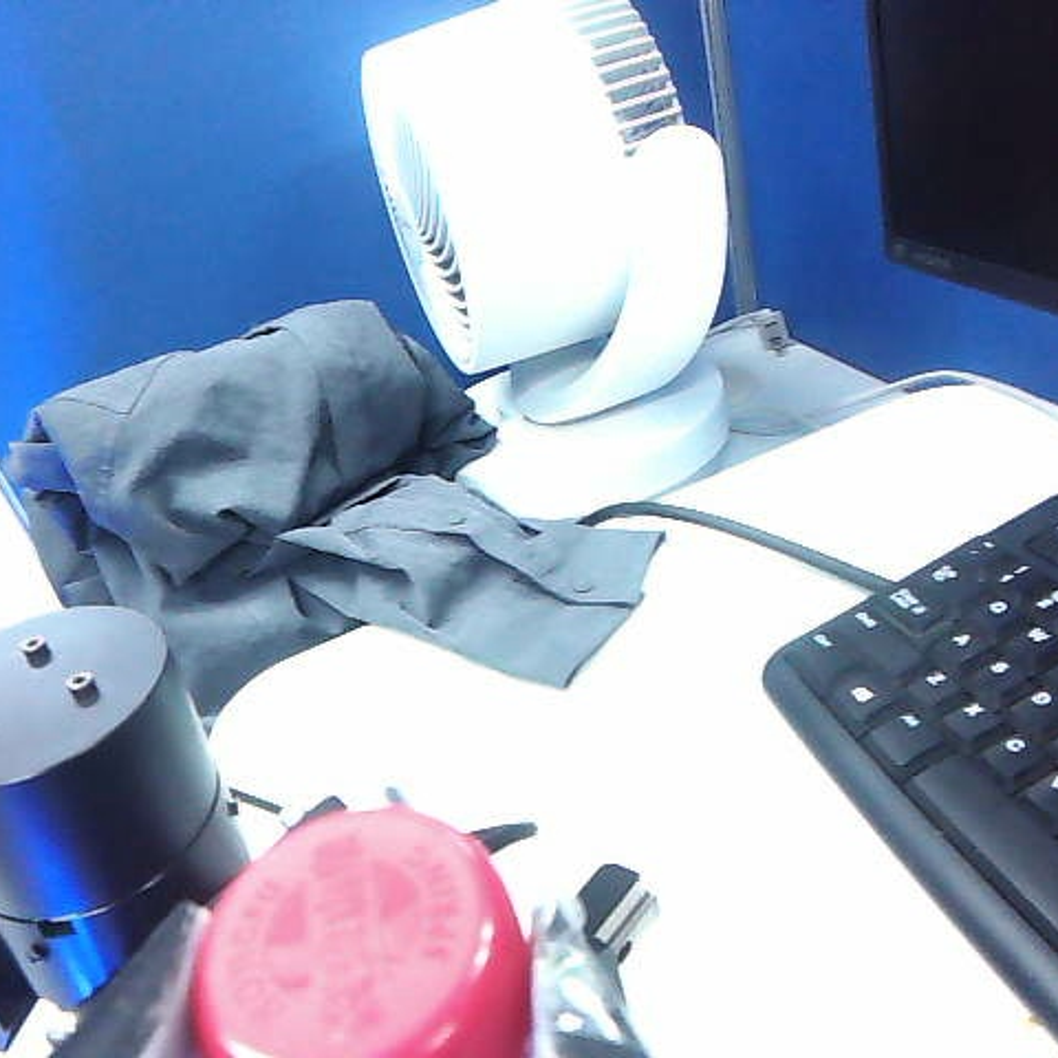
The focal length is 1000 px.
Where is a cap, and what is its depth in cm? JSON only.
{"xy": [364, 937], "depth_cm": 8.8}
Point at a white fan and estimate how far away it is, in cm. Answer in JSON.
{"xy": [560, 245], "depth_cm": 51.9}
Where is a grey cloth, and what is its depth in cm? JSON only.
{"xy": [298, 488], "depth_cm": 52.6}
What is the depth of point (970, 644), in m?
0.363
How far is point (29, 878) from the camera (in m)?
0.203
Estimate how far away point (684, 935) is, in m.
0.330
